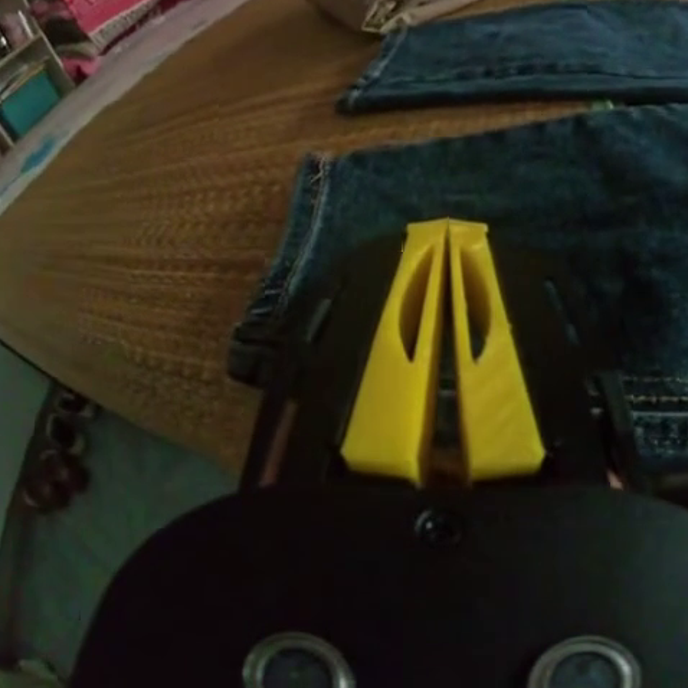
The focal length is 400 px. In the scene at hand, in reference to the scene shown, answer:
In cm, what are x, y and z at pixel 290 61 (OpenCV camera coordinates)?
(-9.6, -37.4, 47.1)

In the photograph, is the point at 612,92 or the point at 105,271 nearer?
the point at 612,92

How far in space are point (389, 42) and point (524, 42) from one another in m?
0.155

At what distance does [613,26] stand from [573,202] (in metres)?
0.269

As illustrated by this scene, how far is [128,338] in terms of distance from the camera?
0.289m

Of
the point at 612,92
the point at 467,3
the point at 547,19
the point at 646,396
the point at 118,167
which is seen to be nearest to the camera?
the point at 646,396

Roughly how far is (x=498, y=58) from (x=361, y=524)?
36.6 centimetres

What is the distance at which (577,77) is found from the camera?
0.741ft

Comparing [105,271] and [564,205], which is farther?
[105,271]

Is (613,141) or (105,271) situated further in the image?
(105,271)

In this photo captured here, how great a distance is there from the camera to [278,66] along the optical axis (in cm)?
47.6

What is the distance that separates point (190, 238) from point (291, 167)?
100 mm

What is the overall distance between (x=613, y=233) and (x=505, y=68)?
0.202 metres

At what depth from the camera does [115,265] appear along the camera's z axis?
0.352 metres

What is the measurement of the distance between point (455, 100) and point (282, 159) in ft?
0.509

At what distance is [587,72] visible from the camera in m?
0.225

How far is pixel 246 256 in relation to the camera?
0.898 ft

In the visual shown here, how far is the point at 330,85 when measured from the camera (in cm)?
37.3

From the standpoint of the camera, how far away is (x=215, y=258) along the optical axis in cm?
28.8

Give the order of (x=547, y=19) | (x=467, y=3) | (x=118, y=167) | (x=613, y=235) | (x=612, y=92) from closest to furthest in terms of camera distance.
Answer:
(x=613, y=235) → (x=612, y=92) → (x=547, y=19) → (x=467, y=3) → (x=118, y=167)

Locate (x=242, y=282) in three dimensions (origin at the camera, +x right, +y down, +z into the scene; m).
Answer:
(-0.066, -0.036, 0.261)

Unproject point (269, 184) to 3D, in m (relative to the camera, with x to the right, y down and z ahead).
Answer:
(-0.064, -0.122, 0.310)

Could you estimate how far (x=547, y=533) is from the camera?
0.168ft
